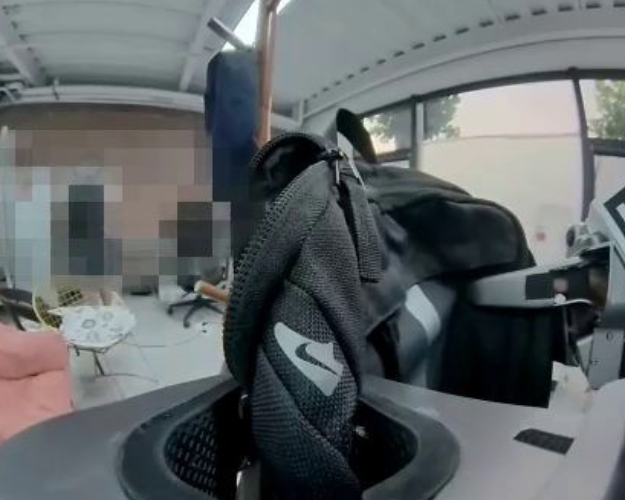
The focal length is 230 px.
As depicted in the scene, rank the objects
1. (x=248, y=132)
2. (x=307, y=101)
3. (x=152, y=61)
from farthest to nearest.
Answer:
(x=307, y=101)
(x=152, y=61)
(x=248, y=132)

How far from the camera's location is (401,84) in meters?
2.344

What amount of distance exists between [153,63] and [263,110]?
3.111m

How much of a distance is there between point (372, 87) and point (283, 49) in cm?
116.0

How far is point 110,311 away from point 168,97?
2.620 meters

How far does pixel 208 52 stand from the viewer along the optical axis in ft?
6.285

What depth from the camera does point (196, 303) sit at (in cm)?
213.9

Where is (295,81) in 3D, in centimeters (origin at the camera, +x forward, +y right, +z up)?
(273.1, -16.7, 226.5)

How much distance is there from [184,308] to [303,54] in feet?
10.193

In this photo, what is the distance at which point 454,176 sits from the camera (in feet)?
7.459

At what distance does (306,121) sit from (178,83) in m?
2.051

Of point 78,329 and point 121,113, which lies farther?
point 121,113

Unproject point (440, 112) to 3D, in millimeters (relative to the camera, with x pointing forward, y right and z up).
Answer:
(2270, 1467, 1531)

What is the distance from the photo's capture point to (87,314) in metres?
0.928

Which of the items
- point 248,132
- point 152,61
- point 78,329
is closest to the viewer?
point 248,132

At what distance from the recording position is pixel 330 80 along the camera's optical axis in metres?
2.698

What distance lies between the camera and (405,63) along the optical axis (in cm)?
208.5

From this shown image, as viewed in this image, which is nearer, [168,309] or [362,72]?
[168,309]

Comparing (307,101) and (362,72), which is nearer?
(362,72)

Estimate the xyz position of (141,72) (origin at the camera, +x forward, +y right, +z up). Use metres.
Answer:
(1.997, -2.034, 2.269)

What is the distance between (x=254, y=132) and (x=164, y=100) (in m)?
3.183

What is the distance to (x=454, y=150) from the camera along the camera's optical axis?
2.228 meters

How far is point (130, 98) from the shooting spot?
6.560 feet
